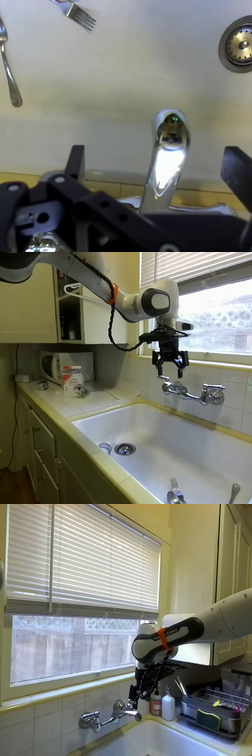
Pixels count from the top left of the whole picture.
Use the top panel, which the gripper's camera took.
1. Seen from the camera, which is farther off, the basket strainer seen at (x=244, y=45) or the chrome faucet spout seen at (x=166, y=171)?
The basket strainer.
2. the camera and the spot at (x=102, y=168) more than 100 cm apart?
No
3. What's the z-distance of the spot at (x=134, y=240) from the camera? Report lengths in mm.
Depth: 72 mm.
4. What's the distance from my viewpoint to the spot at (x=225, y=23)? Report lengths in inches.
The depth is 20.7 in.
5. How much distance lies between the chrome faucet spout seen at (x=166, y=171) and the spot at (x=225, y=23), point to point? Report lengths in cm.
Roughly 42.3 cm.
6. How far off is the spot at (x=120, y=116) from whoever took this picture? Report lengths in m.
The camera is 0.590 m from the spot at (x=120, y=116).
